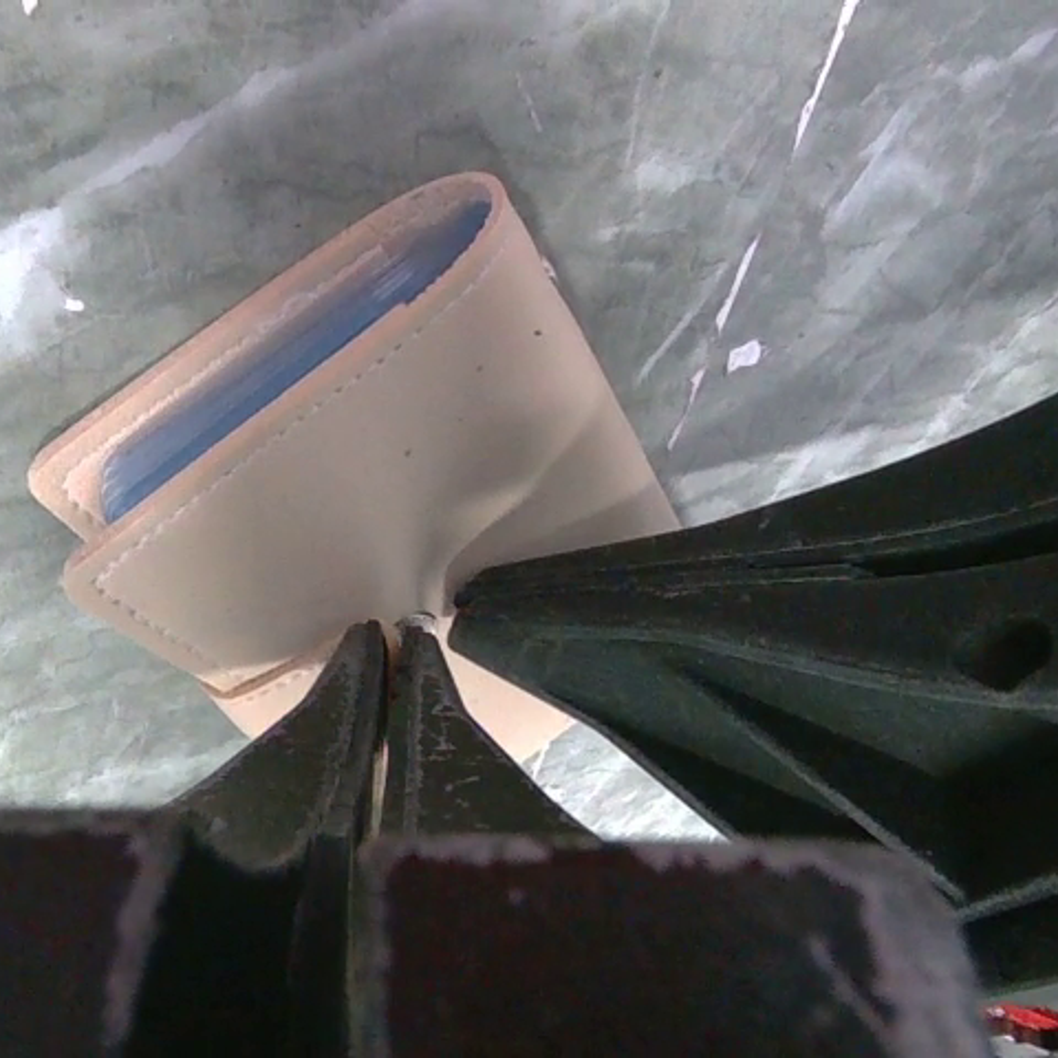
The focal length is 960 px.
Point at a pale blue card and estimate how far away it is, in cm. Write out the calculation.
Location: (289, 360)
Opposite edges: (103, 495), (487, 207)
Apparent size = √((487 - 103)² + (495 - 207)²) = 480 px
Real size ≈ 6.3 cm
Distance from the camera = focal length · real size / apparent size = 960 · 6.3 / 480 = 12.6 cm
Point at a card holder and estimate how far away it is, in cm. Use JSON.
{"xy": [389, 441], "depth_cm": 12.8}
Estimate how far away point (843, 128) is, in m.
0.15
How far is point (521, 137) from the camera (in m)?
0.13
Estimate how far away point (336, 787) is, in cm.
8.5
